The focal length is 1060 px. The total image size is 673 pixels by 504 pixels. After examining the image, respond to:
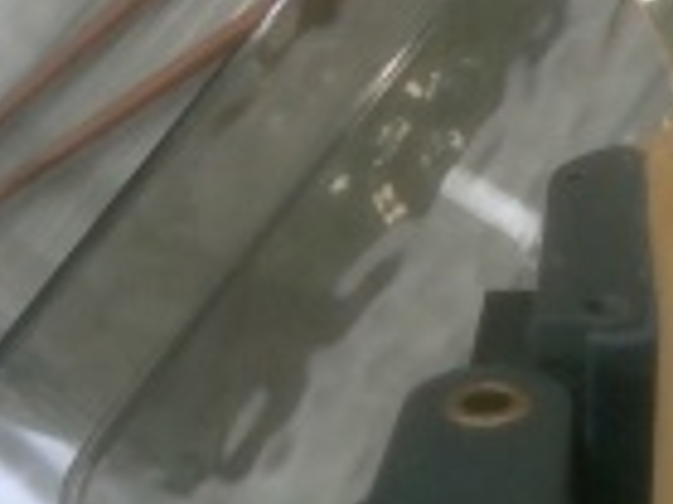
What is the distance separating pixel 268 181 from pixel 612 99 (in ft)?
0.267

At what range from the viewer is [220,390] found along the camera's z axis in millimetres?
188

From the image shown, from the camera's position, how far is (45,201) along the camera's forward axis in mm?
316

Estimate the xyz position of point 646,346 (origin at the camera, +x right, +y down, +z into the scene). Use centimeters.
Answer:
(2.1, 0.7, 7.2)

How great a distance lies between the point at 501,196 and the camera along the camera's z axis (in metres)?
0.237

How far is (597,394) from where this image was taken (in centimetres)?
7.2

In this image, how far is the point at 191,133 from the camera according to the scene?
199 mm

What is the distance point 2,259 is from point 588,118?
16.7 centimetres

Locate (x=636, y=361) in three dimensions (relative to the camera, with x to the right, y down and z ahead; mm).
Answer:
(21, 8, 71)

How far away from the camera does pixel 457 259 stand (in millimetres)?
237

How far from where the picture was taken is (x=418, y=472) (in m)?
0.065

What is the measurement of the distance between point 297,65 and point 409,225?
0.037m

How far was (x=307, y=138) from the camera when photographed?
21.6 cm

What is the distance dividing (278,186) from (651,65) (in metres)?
0.092

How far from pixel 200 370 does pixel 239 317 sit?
0.010m

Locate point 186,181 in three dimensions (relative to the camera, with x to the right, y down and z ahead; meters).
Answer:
(-0.026, -0.013, 0.202)

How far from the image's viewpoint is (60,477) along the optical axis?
0.280m
